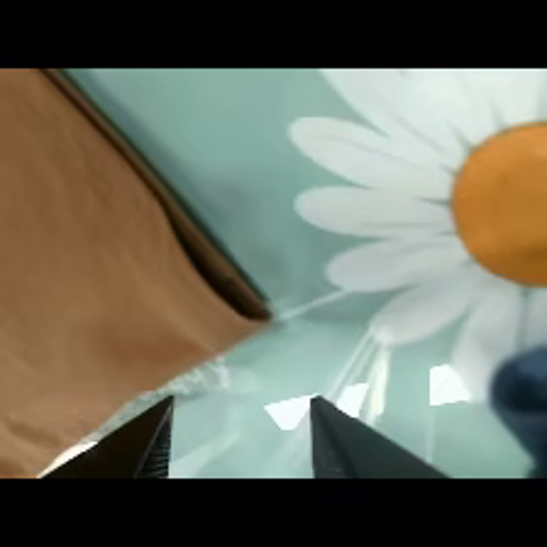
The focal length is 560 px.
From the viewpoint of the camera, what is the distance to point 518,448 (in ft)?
0.588

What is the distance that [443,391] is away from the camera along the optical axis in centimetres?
18.2

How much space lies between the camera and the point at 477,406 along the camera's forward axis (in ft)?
0.582

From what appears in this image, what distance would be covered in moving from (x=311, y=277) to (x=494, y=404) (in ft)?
0.225

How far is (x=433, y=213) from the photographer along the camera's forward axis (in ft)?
0.480

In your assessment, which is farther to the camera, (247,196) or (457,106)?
(247,196)

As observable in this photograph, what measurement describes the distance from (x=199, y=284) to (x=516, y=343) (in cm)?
11.1

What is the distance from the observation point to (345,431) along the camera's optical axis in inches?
6.40

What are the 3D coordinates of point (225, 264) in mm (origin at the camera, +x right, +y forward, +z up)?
(-4, 200, 14)

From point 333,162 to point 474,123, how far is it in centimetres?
3.8

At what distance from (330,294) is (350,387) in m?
0.042

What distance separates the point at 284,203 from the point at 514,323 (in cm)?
7.3

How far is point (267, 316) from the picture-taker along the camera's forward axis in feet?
0.671

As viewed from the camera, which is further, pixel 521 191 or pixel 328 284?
pixel 328 284

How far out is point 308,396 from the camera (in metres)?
0.221

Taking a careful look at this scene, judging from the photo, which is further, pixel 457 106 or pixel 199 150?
pixel 199 150

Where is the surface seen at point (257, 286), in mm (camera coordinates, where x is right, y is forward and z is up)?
(7, 199, 6)

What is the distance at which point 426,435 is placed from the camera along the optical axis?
0.651 ft

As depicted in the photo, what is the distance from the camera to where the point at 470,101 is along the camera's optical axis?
12.7cm

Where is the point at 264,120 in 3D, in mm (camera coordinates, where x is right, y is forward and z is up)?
(8, 159, 52)
